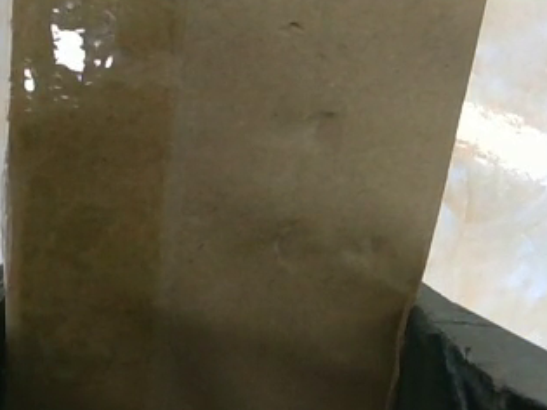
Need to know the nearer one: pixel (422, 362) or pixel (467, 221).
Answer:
pixel (422, 362)
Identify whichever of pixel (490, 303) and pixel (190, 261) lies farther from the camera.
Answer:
pixel (490, 303)
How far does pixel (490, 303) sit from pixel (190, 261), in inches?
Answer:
6 in
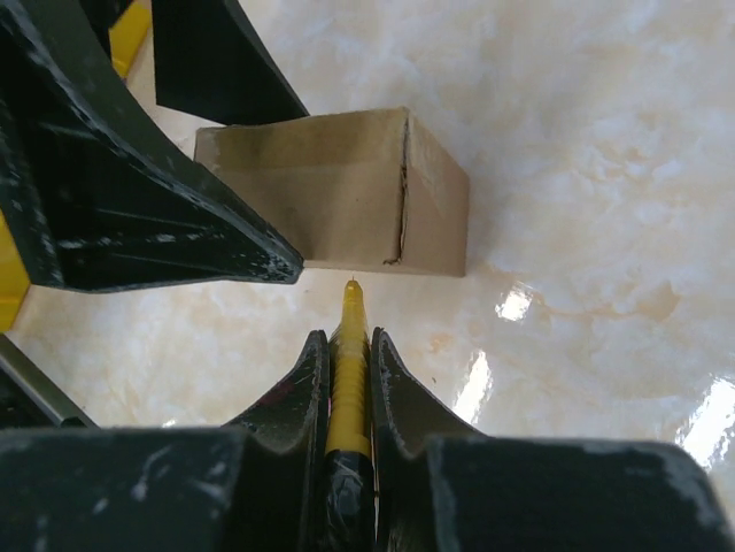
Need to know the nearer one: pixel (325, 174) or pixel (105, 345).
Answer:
pixel (325, 174)
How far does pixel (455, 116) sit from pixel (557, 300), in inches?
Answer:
5 in
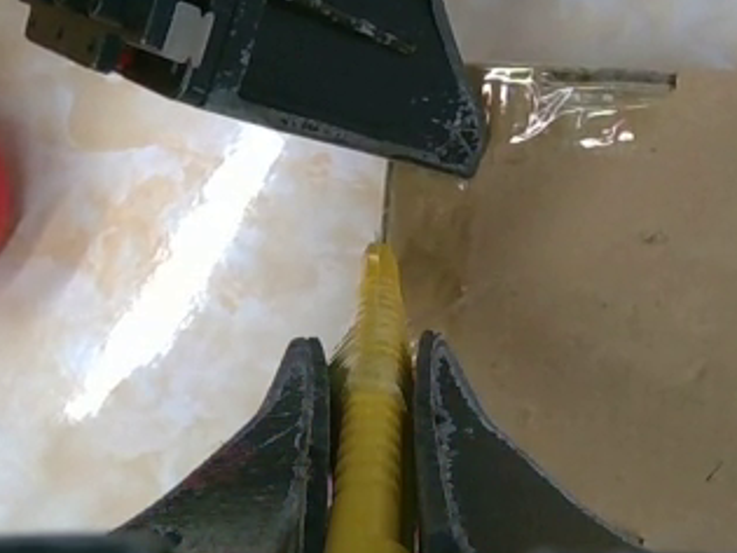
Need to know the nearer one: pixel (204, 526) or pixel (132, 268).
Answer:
pixel (204, 526)
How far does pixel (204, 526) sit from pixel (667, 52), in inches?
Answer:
9 in
